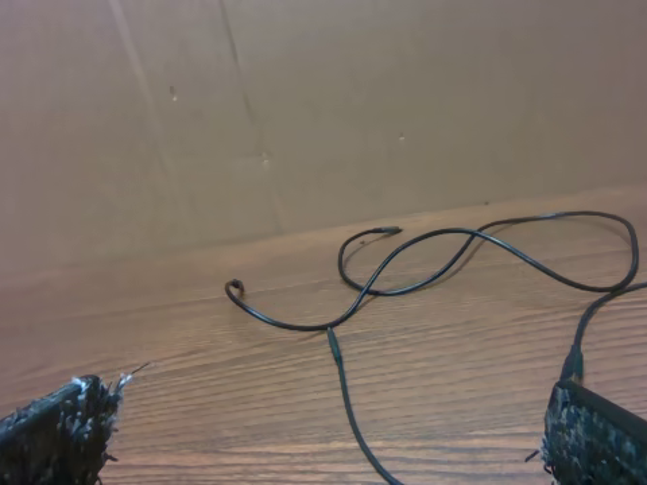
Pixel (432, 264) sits 494 millimeters from the camera.
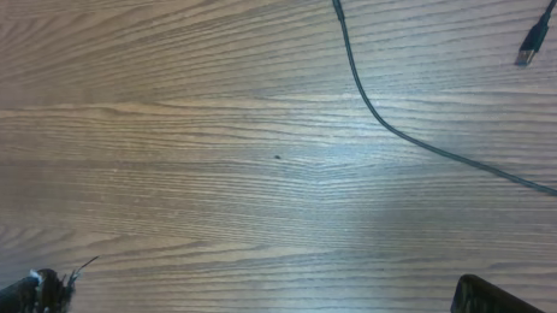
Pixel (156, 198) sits 467 millimeters from the camera.
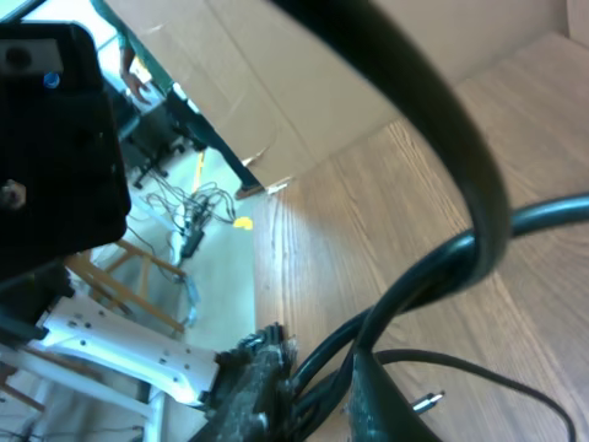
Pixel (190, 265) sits 2629 millimeters from the camera.
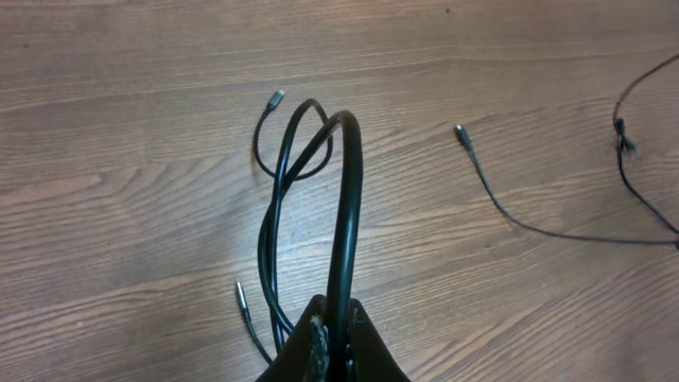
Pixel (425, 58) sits 527 millimeters from the camera.
